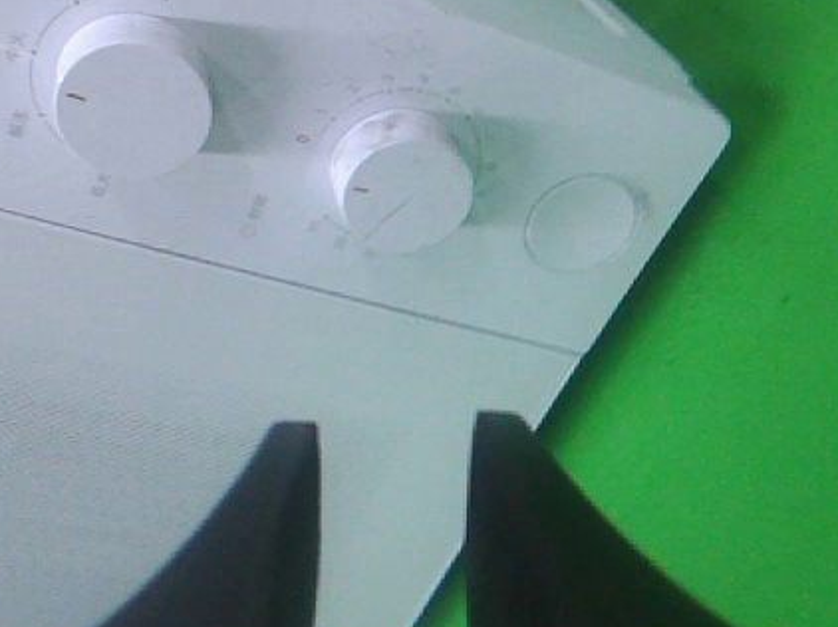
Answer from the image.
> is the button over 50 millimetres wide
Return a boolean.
False
